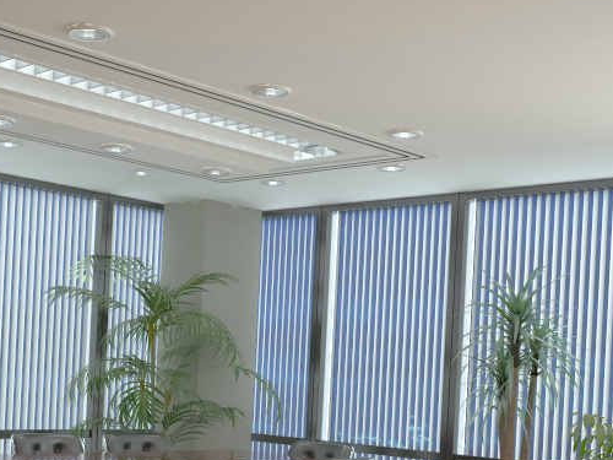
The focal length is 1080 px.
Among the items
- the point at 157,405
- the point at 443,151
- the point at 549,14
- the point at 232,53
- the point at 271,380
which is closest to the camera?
the point at 549,14

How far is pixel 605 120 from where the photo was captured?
696 centimetres

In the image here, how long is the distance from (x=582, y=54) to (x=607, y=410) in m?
3.86

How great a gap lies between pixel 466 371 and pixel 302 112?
3.55m

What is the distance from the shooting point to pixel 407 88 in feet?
20.8

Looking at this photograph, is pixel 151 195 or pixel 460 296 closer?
pixel 460 296

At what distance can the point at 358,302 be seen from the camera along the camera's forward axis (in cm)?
1039

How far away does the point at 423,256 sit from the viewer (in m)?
9.94

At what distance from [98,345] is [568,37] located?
19.9 ft

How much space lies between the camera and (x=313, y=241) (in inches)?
427

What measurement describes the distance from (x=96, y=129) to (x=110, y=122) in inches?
5.2

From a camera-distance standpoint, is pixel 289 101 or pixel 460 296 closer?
pixel 289 101

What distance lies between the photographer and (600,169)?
334 inches

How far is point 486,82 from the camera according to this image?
6.18 m

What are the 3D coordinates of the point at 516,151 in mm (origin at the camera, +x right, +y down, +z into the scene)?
(1462, -531, 7919)

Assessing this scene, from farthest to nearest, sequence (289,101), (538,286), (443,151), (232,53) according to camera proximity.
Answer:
(538,286), (443,151), (289,101), (232,53)

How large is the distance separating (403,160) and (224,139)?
1498 millimetres

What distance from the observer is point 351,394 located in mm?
10248

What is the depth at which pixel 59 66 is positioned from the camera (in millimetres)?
6055

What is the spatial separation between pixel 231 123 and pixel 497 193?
9.67ft

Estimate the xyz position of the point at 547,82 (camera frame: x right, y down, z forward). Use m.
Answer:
(1.29, -0.77, 6.15)

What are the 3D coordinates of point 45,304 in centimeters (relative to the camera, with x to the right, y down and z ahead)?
(-241, 68, 985)

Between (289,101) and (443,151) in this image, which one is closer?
(289,101)
